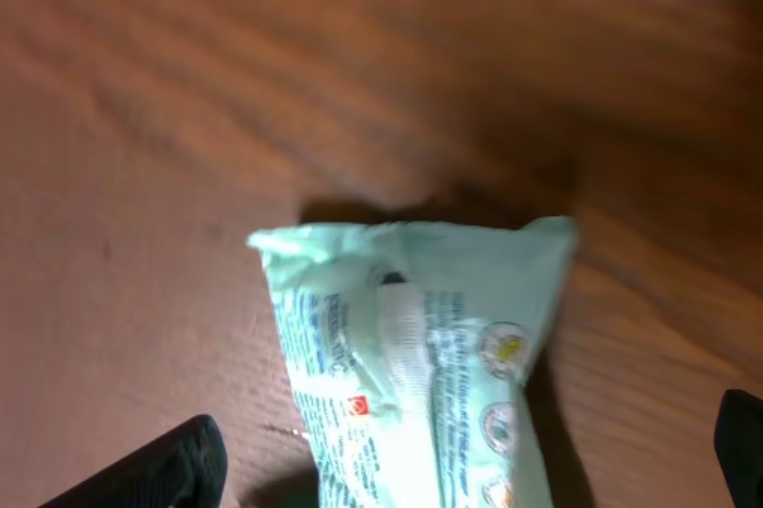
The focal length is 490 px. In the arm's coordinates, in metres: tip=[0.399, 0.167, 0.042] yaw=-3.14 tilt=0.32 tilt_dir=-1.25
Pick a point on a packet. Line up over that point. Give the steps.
Packet: pixel (414, 301)
Going straight down, the gripper lands at: (464, 399)
Gap right in the image ≈ -0.012 m
Gap up in the image ≈ 0.023 m
Image right, in the arm's axes = (cos(yaw), sin(yaw)) = (cos(-3.14), sin(-3.14)) = (-1.000, -0.002)
Image up, in the arm's axes = (-sin(yaw), cos(yaw)) = (0.002, -1.000)
Move = gap right * image right + gap up * image up = -0.012 * (-1.000, -0.002) + 0.023 * (0.002, -1.000) = (0.012, -0.023) m
New position = tip + move = (0.399, 0.167) + (0.012, -0.023) = (0.411, 0.144) m
Length of the move = sqrt(0.012^2 + (-0.023)^2) = 0.026 m
Lined up to begin with (within 0.02 m)? 0.026 >= 0.02, so no
